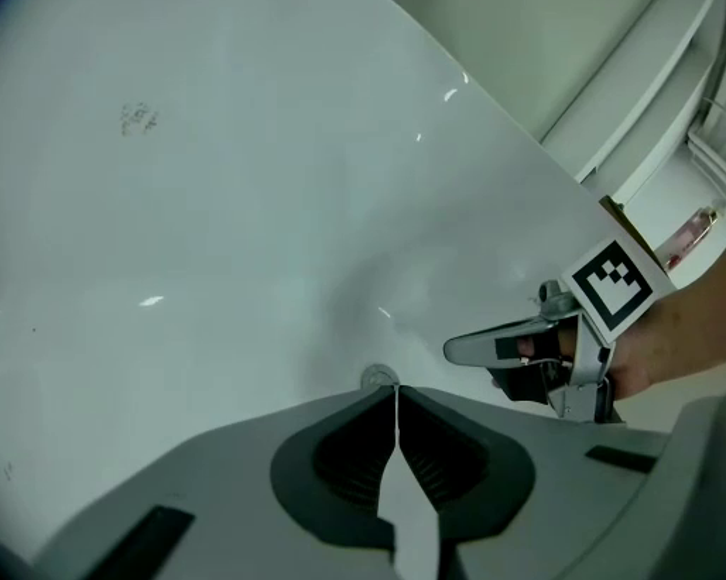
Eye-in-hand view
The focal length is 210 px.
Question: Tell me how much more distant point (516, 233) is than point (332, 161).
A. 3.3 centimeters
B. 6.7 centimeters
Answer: B.

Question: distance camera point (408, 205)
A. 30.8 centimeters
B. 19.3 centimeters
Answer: A.

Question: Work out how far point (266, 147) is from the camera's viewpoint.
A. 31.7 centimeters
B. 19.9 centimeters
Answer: B.

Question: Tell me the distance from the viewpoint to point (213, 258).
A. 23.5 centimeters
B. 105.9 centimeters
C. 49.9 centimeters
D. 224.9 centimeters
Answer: A.

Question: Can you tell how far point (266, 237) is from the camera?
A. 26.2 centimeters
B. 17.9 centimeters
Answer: A.

